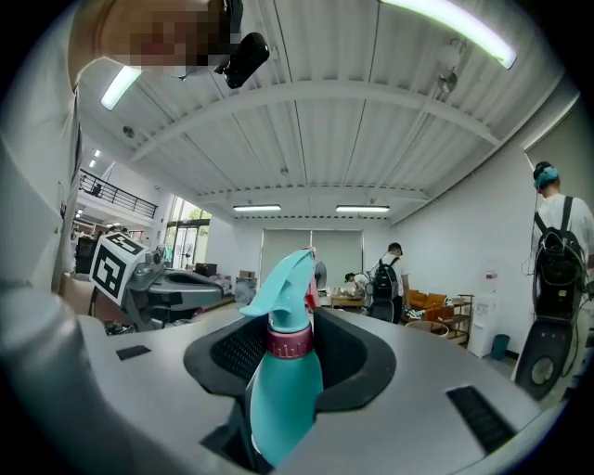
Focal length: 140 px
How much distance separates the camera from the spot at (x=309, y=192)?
2.74 m
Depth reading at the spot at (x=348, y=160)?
1.94 m
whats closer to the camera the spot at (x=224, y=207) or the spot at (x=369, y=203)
the spot at (x=369, y=203)
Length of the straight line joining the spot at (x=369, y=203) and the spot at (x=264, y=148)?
2.78 m
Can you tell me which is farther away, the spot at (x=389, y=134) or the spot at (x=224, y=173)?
the spot at (x=224, y=173)
